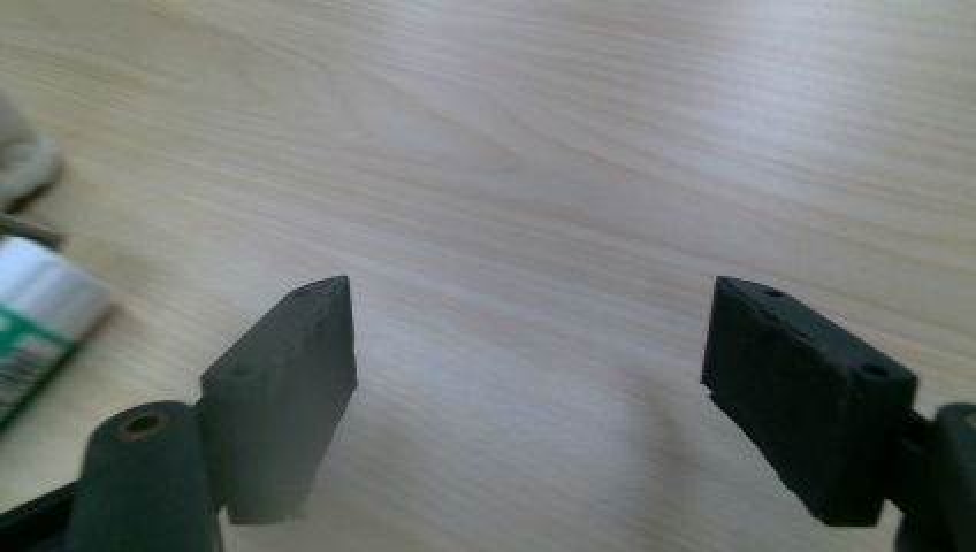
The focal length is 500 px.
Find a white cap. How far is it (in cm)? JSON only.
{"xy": [51, 293], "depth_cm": 11.4}
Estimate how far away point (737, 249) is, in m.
0.14
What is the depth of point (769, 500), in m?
0.11
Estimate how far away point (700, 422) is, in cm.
11.8
